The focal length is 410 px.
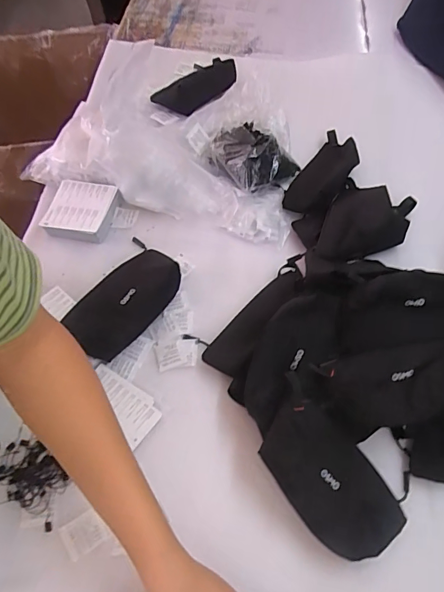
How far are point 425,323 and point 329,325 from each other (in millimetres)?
129

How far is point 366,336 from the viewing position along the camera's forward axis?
0.476m

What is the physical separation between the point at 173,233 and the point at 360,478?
46.1 centimetres

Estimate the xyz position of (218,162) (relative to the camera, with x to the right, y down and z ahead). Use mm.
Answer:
(-1, -227, 708)

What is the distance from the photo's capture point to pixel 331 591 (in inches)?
17.33

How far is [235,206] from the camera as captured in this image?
2.206ft

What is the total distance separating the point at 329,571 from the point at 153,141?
2.143 ft

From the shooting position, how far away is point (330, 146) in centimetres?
76.7

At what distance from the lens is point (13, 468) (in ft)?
1.711

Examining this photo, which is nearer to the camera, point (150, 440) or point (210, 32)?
point (150, 440)

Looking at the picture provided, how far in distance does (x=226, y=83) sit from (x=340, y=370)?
0.637 meters

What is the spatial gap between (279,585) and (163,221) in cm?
53.8

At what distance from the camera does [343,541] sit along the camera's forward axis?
0.435 meters

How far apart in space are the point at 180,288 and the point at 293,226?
0.688ft

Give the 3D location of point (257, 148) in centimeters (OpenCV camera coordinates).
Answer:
(6.4, -24.6, 68.5)

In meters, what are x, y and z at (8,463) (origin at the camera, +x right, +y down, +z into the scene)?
(-0.248, 0.199, 0.532)

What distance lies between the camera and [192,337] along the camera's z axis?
59.6cm

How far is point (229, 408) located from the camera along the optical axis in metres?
0.538

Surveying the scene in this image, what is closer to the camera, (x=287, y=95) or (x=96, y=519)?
(x=96, y=519)

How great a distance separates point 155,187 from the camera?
2.244 ft

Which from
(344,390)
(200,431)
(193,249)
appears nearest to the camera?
(344,390)

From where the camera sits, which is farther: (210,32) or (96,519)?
(210,32)

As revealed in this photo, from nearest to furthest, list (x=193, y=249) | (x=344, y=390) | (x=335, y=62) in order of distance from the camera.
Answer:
(x=344, y=390) → (x=193, y=249) → (x=335, y=62)
